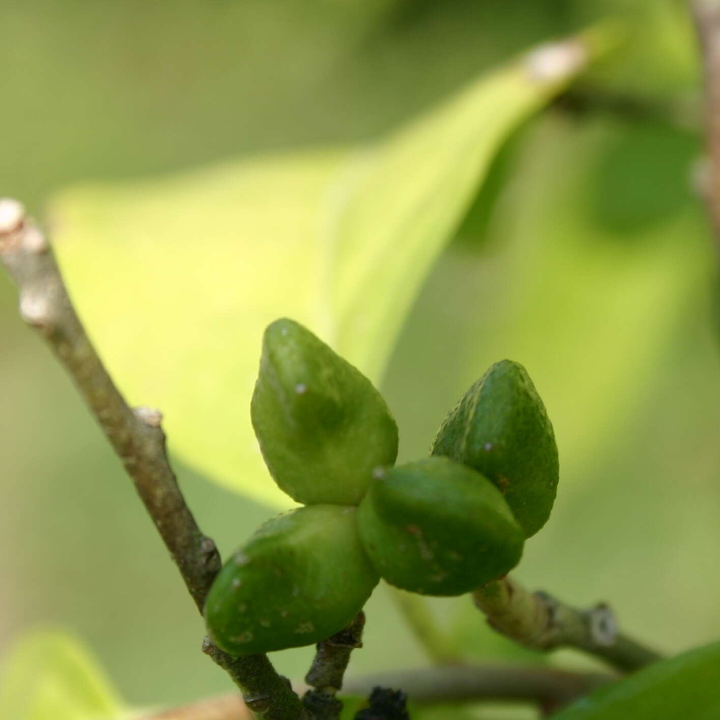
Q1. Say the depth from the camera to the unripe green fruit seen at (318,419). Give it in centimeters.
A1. Roughly 10.5 cm from the viewpoint.

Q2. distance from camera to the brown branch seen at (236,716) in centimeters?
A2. That's 13.7 cm.

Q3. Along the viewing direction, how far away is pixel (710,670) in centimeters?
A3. 13.5 cm.

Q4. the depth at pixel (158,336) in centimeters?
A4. I'd estimate 17.7 cm.

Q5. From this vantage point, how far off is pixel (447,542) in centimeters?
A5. It's 10.3 cm away.

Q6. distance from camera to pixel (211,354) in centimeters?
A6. Close to 17.1 cm.

